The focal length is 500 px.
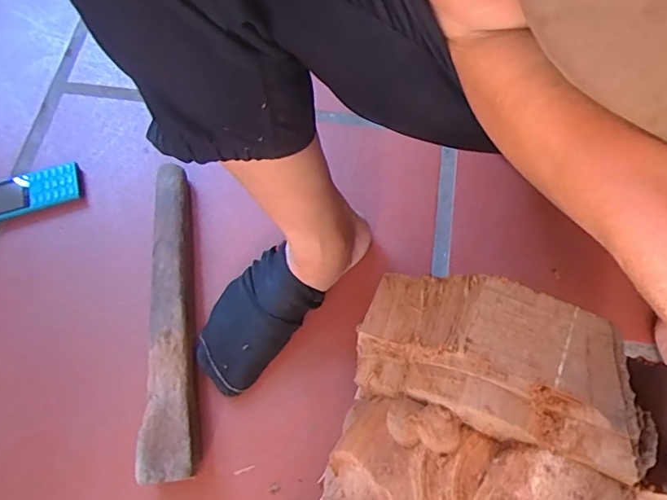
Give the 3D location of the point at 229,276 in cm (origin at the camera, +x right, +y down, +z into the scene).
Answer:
(-11.5, 2.9, 55.2)

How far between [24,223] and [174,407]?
0.30m

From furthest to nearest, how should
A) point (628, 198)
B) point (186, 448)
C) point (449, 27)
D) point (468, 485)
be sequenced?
1. point (186, 448)
2. point (449, 27)
3. point (468, 485)
4. point (628, 198)

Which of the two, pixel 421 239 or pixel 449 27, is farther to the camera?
pixel 421 239

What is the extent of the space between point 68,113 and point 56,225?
6.69 inches

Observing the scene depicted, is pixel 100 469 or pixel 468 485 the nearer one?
pixel 468 485

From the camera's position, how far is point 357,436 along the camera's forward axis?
0.28 m

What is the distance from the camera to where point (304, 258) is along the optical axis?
0.47 m

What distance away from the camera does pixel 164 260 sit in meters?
0.52

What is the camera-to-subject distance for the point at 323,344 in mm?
525

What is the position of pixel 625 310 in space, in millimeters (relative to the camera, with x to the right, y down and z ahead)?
(306, 64, 522)

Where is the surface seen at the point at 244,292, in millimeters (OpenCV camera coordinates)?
(-93, 45, 522)

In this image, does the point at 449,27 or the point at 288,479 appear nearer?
the point at 449,27

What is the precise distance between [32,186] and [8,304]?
14.1cm

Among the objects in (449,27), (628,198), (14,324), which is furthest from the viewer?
(14,324)

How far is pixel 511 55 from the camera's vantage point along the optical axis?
0.26 metres

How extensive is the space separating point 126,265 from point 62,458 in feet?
0.67

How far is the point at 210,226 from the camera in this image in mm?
571

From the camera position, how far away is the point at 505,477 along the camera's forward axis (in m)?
0.22

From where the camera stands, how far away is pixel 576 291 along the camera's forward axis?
537 millimetres

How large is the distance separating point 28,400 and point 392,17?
0.51m

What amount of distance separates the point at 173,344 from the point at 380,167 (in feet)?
1.02

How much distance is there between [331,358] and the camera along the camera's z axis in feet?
1.71
